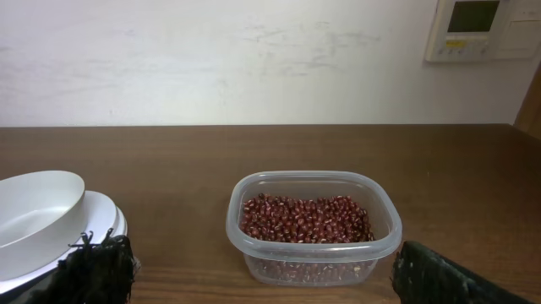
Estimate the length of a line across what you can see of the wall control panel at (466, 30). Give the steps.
Physical span ≈ 13.6 cm
Edge pixels: (431, 30), (502, 30)
Span in pixels = 502 - 431 = 71 px
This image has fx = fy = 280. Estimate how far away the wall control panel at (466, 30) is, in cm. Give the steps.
Depth = focal length · physical span / span in pixels = 280 · 13.6 / 71 = 53.6 cm
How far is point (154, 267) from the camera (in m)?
0.296
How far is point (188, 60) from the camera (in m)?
0.567
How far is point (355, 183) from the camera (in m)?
0.313
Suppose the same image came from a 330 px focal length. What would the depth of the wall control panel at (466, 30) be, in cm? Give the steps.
Depth = focal length · physical span / span in pixels = 330 · 13.6 / 71 = 63.2 cm
